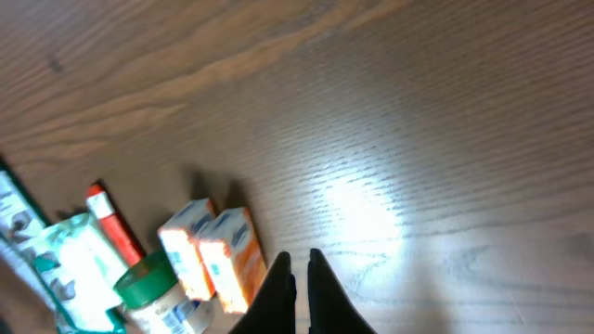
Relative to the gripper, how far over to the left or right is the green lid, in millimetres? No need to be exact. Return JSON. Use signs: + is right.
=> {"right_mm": -133}
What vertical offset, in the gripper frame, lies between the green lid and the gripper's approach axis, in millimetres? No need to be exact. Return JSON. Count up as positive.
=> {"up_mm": -136}
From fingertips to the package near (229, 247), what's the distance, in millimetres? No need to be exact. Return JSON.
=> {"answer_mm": 153}
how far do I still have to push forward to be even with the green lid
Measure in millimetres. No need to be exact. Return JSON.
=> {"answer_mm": 133}
